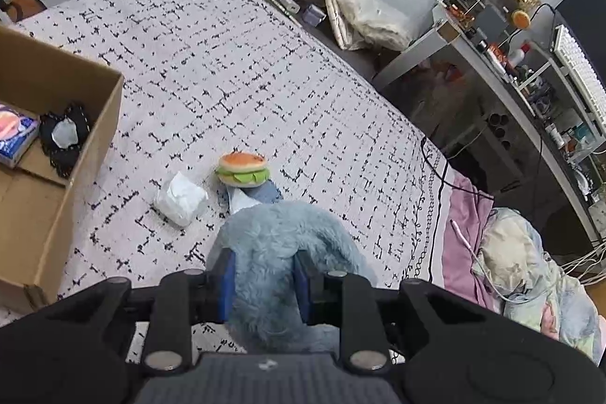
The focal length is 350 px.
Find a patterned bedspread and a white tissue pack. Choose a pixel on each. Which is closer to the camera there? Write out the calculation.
Patterned bedspread: at (223, 50), depth ≈ 52.6 cm
White tissue pack: at (182, 200), depth ≈ 31.8 cm
Compare the depths: 31.8 < 52.6
Closer to the camera: white tissue pack
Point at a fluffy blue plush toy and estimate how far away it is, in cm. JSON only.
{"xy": [275, 237], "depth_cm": 15.3}
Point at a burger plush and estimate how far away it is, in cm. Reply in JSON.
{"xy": [242, 169], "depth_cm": 34.7}
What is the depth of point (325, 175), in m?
0.468
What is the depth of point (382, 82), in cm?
90.1
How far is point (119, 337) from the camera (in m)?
0.075
